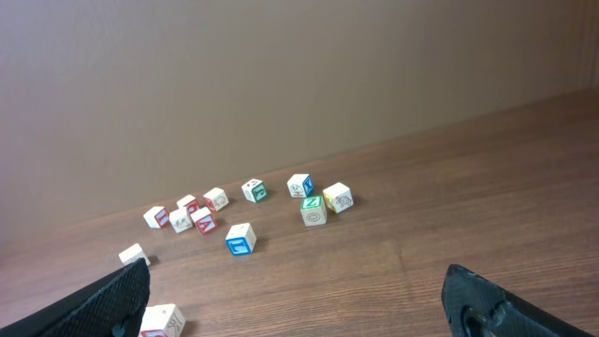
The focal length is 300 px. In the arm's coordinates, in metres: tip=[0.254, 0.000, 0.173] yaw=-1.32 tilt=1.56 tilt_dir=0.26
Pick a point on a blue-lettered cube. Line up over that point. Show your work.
Blue-lettered cube: pixel (240, 240)
Where the gripper would land: below the picture
Error right in the picture: about -0.132 m
Error up in the picture: about 0.261 m
Picture right, in the arm's axes = (cos(yaw), sin(yaw)) = (cos(-1.32), sin(-1.32)) = (0.248, -0.969)
Picture up, in the arm's axes = (-sin(yaw), cos(yaw)) = (0.969, 0.248)
Move = error right * picture right + error up * picture up = -0.132 * (0.248, -0.969) + 0.261 * (0.969, 0.248) = (0.220, 0.193) m
New position = tip + move = (0.254, 0.000) + (0.220, 0.193) = (0.474, 0.193) m
Length of the move = sqrt(0.220^2 + 0.193^2) = 0.293 m
Already lined up (within 0.02 m)? 0.293 >= 0.02, so no
